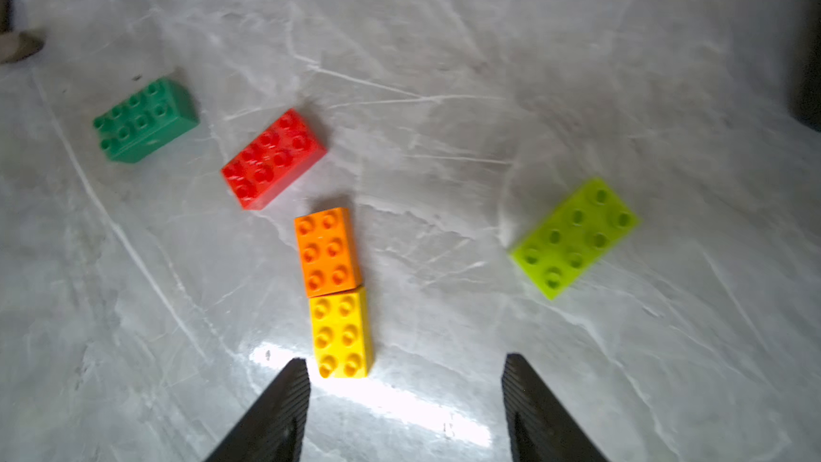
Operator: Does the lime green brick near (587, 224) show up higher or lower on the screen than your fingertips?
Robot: higher
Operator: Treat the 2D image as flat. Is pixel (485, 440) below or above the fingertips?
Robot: below
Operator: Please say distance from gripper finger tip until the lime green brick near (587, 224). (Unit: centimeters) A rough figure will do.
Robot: 14 centimeters
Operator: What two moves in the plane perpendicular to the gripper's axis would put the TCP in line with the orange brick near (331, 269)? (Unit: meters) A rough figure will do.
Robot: 0.04 meters left, 0.04 meters down
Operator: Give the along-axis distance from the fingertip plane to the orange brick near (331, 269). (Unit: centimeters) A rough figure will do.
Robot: 10 centimeters
